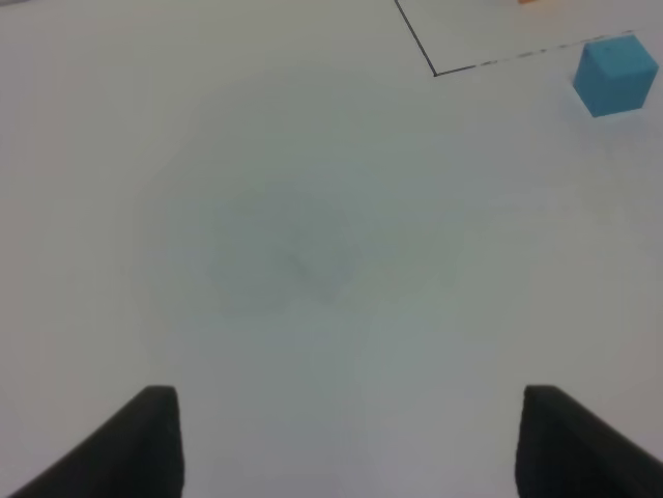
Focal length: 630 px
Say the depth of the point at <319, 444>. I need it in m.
It's about 0.342 m away.
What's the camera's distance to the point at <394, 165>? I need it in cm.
The point at <394, 165> sits about 45.4 cm away.
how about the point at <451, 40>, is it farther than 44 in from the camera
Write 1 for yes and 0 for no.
0
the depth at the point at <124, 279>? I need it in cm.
Approximately 41.1 cm.
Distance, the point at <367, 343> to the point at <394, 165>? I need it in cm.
Straight line: 14.3 cm.
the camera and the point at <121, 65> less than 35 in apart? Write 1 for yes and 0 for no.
1
